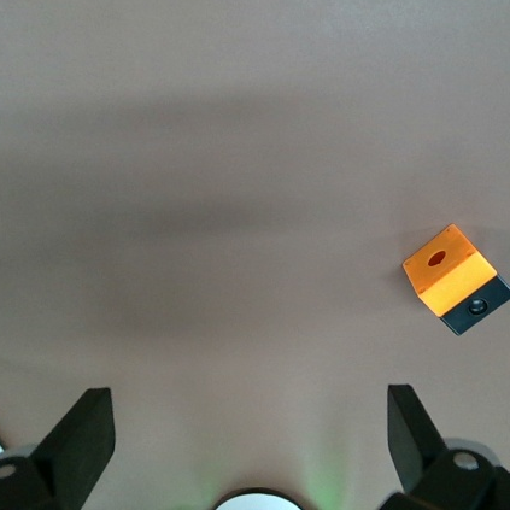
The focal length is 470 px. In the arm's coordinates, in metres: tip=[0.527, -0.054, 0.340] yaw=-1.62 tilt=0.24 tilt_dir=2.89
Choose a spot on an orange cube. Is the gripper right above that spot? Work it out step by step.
Orange cube: at (453, 276)
Spot straight below the gripper: (282, 168)
Offset right in the picture ≈ 0.163 m
Offset up in the picture ≈ -0.088 m
Picture right, in the arm's axes = (cos(yaw), sin(yaw)) = (cos(-1.62), sin(-1.62)) = (-0.049, -0.999)
Picture up, in the arm's axes = (-sin(yaw), cos(yaw)) = (0.999, -0.049)
Move = offset right × picture right + offset up × picture up = 0.163 × (-0.049, -0.999) + (-0.088) × (0.999, -0.049) = (-0.096, -0.159) m
Target = tip + move = (0.527, -0.054) + (-0.096, -0.159) = (0.431, -0.213) m
Distance to move = √((-0.096)² + (-0.159)²) = 0.186 m
Lined up (within 0.02 m)? 0.186 ≥ 0.02, so no
